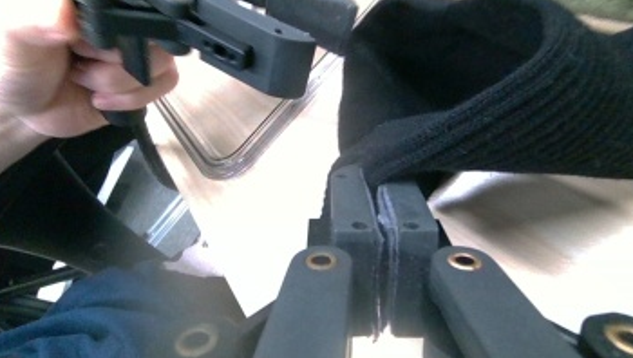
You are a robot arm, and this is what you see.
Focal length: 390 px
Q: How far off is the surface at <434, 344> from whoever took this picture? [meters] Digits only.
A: 0.068
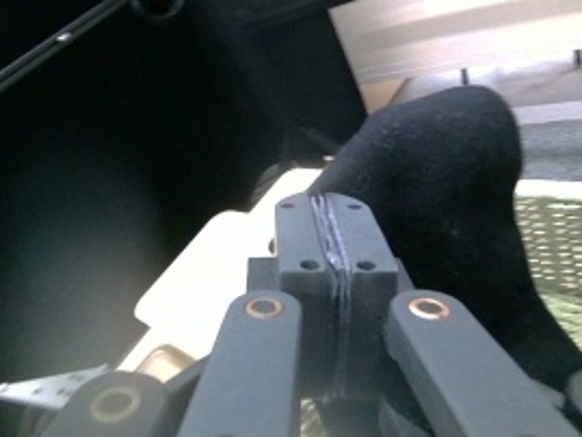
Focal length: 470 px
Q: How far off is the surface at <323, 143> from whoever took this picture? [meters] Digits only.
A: 1.795
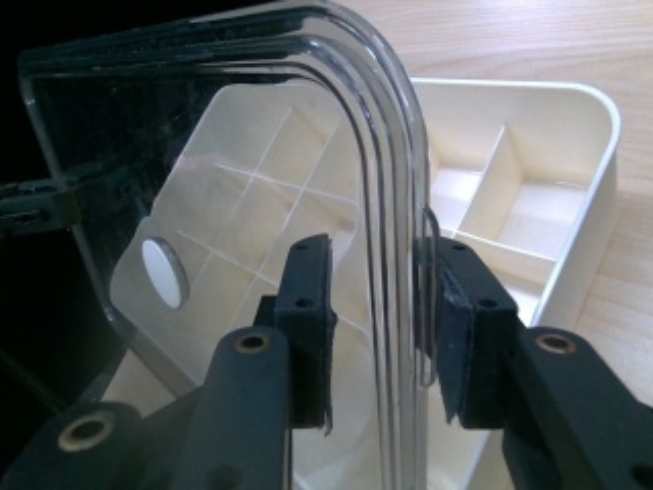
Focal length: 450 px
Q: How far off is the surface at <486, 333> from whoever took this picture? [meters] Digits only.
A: 0.074
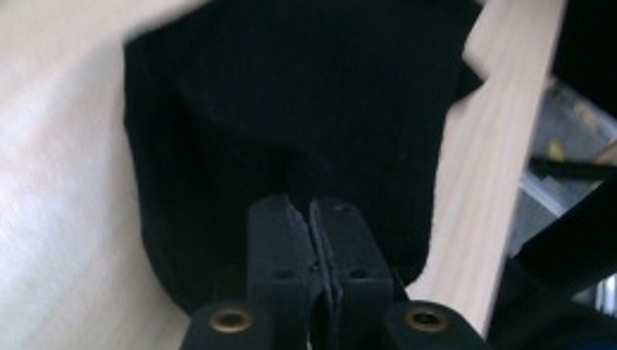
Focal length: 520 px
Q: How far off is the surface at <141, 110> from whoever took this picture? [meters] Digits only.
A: 0.141
